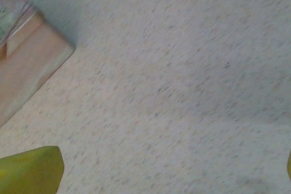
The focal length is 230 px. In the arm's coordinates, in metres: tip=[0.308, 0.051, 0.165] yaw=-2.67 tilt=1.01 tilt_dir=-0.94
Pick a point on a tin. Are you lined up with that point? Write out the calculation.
Tin: at (12, 59)
Going straight down, the gripper lands at: (213, 186)
Offset right in the image ≈ -0.232 m
Offset up in the image ≈ 0.144 m
Image right, in the arm's axes = (cos(yaw), sin(yaw)) = (cos(-2.67), sin(-2.67)) = (-0.891, -0.454)
Image up, in the arm's axes = (-sin(yaw), cos(yaw)) = (0.454, -0.891)
Move = offset right × image right + offset up × image up = -0.232 × (-0.891, -0.454) + 0.144 × (0.454, -0.891) = (0.272, -0.023) m
Target = tip + move = (0.308, 0.051) + (0.272, -0.023) = (0.580, 0.028) m
Length of the move = √(0.272² + (-0.023)²) = 0.273 m
Lined up (within 0.02 m)? 0.273 ≥ 0.02, so no
